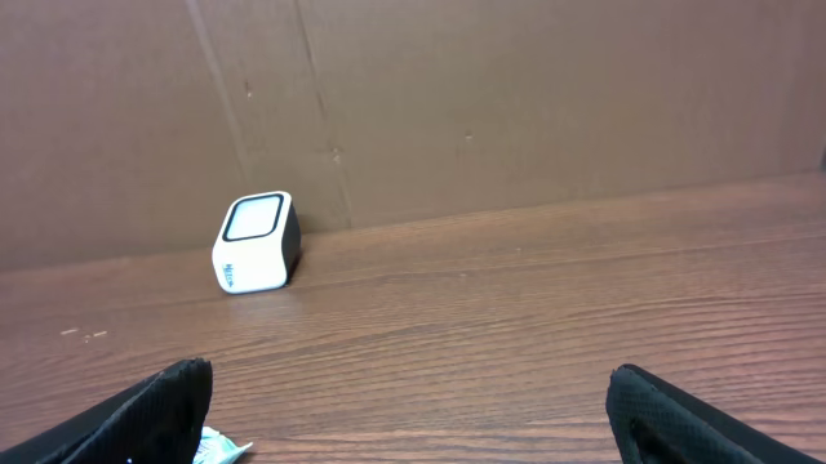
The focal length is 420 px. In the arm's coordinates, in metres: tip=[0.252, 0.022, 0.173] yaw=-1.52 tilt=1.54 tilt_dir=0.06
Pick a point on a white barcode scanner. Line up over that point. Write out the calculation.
White barcode scanner: pixel (256, 249)
Going straight down, the gripper lands: below the picture
Gap right in the picture ~ -0.213 m
Gap up in the picture ~ 0.371 m
Picture right, in the arm's axes = (cos(yaw), sin(yaw)) = (cos(-1.52), sin(-1.52)) = (0.051, -0.999)
Picture up, in the arm's axes = (-sin(yaw), cos(yaw)) = (0.999, 0.051)
Move = gap right * picture right + gap up * picture up = -0.213 * (0.051, -0.999) + 0.371 * (0.999, 0.051) = (0.360, 0.232) m
Target = tip + move = (0.252, 0.022) + (0.360, 0.232) = (0.612, 0.254) m
Distance to move = sqrt(0.360**2 + 0.232**2) = 0.428 m
Lined up before the move (within 0.02 m)? 0.428 >= 0.02, so no
